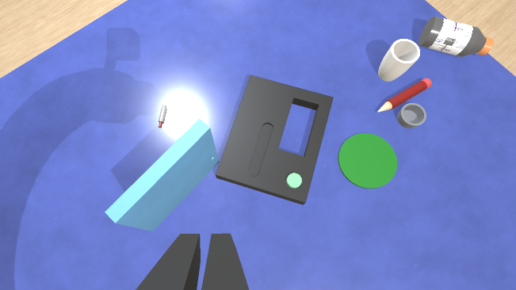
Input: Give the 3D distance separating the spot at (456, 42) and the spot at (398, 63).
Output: Around 137 mm
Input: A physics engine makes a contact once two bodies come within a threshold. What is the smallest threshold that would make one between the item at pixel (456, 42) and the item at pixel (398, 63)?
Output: Around 56 mm
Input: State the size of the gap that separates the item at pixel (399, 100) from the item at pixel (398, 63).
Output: Around 27 mm
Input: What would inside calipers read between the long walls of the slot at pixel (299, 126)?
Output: Around 47 mm
